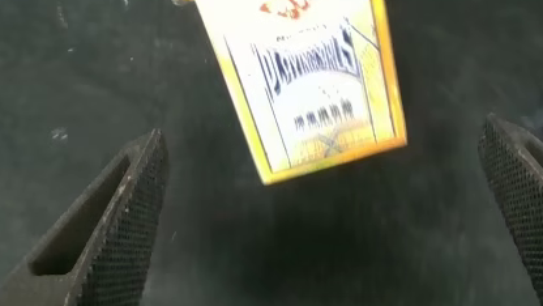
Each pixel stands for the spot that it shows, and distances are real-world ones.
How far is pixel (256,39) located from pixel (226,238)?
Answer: 9.7 cm.
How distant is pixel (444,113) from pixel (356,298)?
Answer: 10.6 cm.
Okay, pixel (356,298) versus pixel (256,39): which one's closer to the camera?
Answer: Pixel (256,39).
